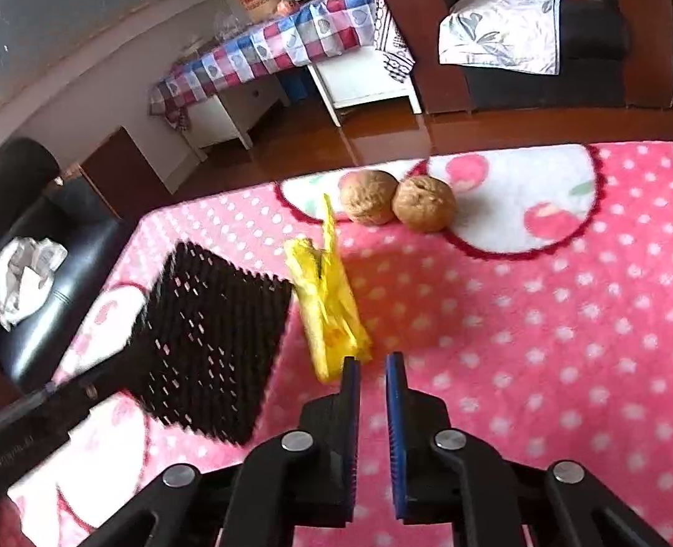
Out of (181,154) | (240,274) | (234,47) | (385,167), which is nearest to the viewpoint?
(240,274)

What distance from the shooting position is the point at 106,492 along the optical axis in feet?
0.641

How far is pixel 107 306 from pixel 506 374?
1.166ft

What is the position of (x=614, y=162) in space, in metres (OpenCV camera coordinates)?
(0.169, -0.069, 0.185)

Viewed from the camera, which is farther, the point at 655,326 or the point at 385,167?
the point at 385,167

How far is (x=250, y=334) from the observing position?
19.7 centimetres

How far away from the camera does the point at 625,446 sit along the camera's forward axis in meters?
0.107

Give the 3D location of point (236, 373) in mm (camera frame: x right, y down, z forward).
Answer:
(-51, 50, 186)

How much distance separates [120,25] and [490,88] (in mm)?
1748

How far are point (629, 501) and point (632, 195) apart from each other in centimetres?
16.5

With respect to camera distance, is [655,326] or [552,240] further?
[552,240]

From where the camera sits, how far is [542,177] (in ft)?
0.682

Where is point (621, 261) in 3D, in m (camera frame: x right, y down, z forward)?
(0.143, -0.006, 0.155)

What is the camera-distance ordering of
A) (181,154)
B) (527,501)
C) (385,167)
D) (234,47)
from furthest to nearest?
(181,154) → (234,47) → (385,167) → (527,501)

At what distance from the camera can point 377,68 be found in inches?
49.76

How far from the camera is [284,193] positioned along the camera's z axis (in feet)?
1.003

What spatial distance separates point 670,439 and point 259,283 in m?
0.215

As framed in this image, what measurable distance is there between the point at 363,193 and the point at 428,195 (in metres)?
0.042

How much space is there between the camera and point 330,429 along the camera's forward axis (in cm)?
8.7

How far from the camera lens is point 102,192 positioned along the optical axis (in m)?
0.882

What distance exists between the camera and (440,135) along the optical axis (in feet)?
3.982

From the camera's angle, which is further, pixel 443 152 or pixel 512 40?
pixel 443 152

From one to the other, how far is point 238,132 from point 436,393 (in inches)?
72.18
